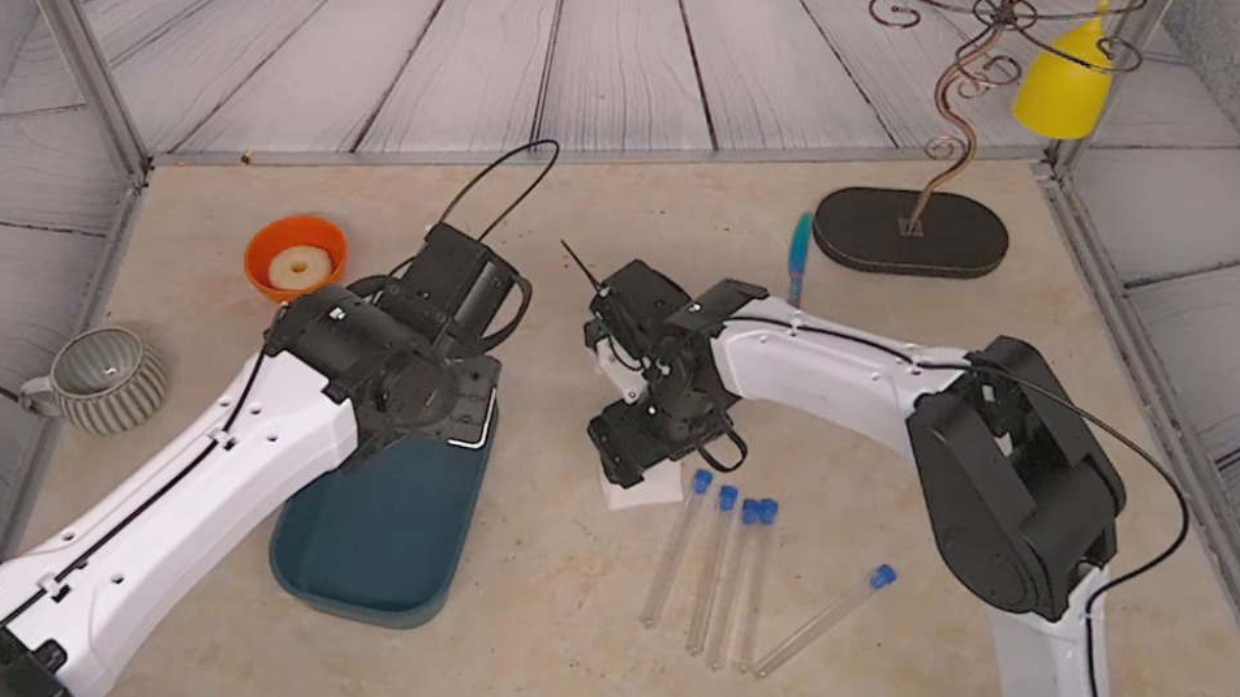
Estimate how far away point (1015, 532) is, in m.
0.525
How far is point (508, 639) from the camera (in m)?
0.862
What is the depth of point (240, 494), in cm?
47.6
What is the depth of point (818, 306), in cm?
108.9
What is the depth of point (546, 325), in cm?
107.9
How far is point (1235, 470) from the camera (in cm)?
98.0
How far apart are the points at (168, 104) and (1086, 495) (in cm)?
105.9
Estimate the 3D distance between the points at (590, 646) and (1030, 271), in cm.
66.1
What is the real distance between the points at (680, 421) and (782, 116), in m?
0.544
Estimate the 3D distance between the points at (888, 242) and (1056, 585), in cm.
63.7
